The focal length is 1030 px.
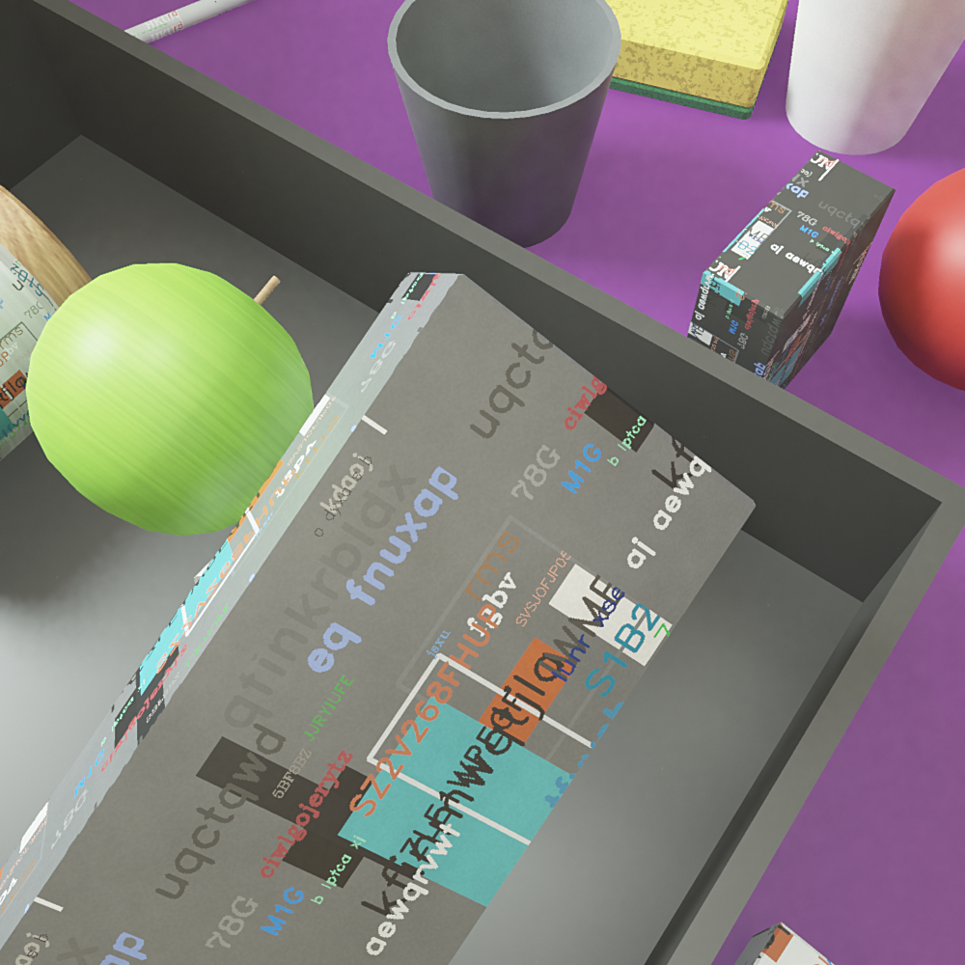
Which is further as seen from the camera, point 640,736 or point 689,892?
point 640,736

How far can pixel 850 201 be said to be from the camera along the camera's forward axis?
0.332m

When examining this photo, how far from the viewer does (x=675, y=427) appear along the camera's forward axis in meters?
0.337

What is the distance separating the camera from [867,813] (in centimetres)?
31.5

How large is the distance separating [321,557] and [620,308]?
0.156 meters

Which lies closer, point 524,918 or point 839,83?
point 524,918

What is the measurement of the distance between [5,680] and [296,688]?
0.605 feet

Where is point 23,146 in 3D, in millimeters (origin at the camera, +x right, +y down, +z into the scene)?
(-197, -144, 440)

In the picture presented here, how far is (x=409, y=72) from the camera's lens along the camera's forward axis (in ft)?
1.282

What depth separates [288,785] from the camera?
0.671ft

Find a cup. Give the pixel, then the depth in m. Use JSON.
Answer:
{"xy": [505, 72], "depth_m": 0.424}

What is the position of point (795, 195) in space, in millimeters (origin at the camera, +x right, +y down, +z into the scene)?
(102, -93, 334)

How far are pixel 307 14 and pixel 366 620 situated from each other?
1.315ft

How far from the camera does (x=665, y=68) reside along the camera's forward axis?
1.486 ft

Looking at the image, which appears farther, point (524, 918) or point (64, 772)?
point (64, 772)

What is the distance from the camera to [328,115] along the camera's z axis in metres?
0.469

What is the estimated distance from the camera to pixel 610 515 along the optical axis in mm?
216

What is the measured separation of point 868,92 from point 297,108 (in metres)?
0.248
